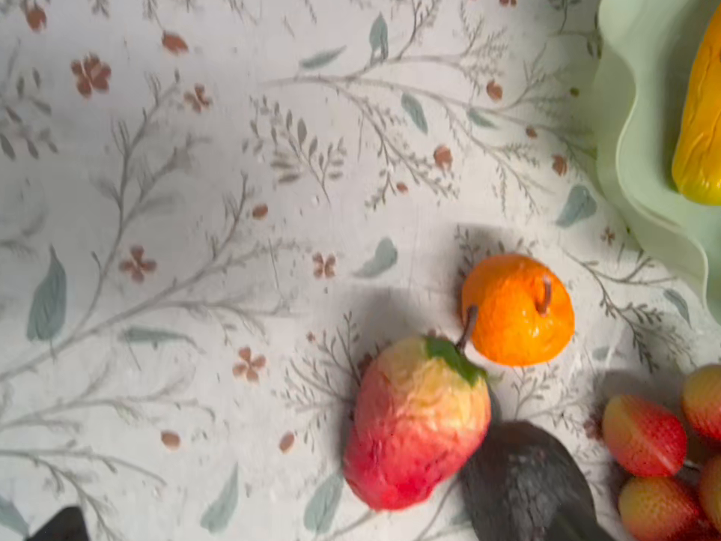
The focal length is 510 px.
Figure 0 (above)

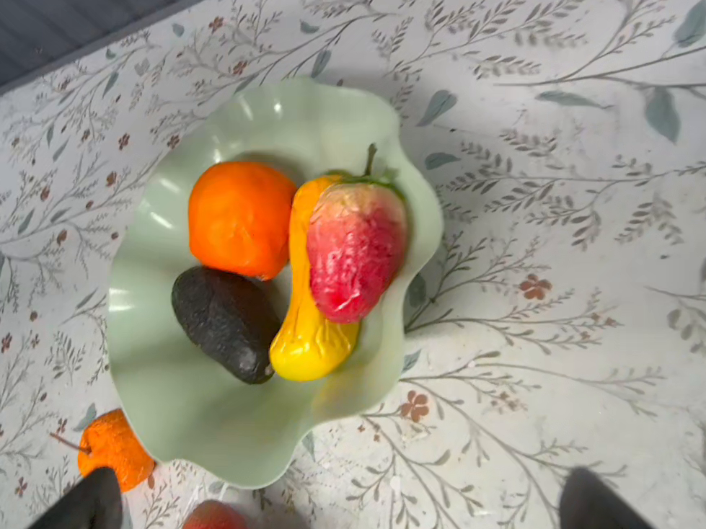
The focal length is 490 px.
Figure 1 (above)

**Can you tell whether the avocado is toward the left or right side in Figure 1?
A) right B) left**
B

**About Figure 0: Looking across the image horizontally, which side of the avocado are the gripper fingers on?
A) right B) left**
B

